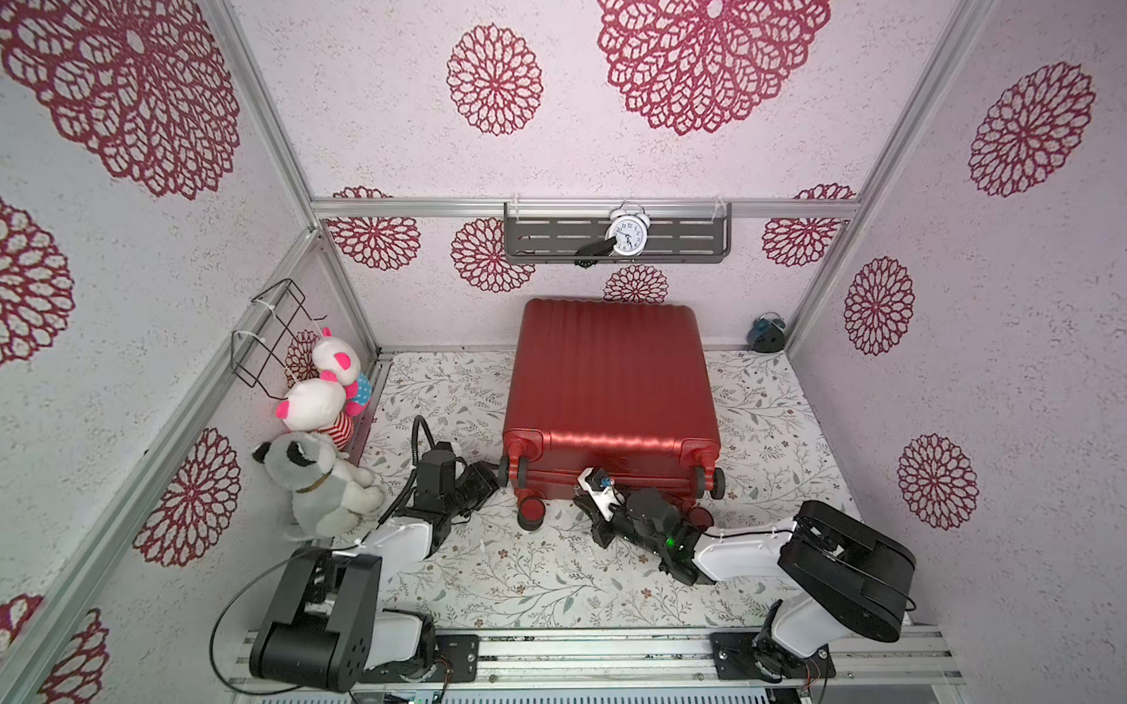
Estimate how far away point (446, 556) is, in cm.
87.4
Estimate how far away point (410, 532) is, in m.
0.600
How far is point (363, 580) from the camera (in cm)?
45.0
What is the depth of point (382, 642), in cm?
54.5
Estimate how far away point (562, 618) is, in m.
0.803
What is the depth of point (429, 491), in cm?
71.3
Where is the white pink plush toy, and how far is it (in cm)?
(337, 361), 93.5 cm
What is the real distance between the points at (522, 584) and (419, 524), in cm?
29.8
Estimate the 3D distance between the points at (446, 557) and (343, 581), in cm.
41.2
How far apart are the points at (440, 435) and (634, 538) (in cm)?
54.3
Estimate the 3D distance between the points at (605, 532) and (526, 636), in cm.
23.8
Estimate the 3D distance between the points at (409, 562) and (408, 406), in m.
0.582
